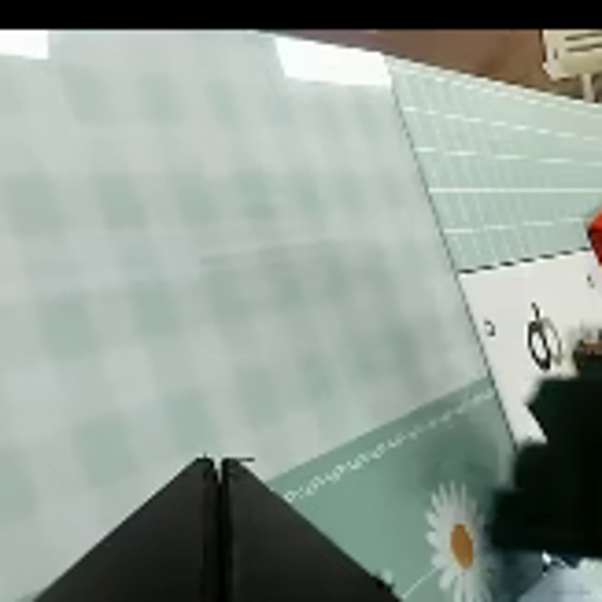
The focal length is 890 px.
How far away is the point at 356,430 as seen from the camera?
72.8 cm

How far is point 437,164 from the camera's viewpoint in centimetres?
101.1

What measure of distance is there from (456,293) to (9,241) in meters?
0.56

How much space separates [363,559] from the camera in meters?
0.68

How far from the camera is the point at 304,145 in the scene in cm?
79.9

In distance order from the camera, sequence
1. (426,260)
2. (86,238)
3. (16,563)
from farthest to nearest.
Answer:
(426,260)
(86,238)
(16,563)

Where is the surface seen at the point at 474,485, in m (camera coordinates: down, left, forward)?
(0.177, -0.166, 0.856)

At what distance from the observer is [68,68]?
58.7cm

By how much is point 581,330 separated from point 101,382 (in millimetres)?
853

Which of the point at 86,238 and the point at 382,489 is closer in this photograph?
the point at 86,238

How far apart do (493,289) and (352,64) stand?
30.2cm

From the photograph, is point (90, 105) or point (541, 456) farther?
point (541, 456)

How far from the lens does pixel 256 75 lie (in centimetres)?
77.0

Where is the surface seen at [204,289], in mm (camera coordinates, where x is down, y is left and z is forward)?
(-8, 68, 630)

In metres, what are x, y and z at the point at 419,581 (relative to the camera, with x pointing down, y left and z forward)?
(0.232, -0.098, 0.731)

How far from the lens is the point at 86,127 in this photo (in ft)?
1.92

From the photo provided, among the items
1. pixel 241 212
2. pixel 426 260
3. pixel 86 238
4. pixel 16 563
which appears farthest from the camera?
pixel 426 260

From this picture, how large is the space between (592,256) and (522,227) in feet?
0.83

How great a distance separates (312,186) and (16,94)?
306 mm

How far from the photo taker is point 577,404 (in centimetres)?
69.9

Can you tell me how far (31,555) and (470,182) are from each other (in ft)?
2.49

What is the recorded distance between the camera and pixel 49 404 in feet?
1.62

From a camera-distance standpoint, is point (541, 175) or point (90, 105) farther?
point (541, 175)
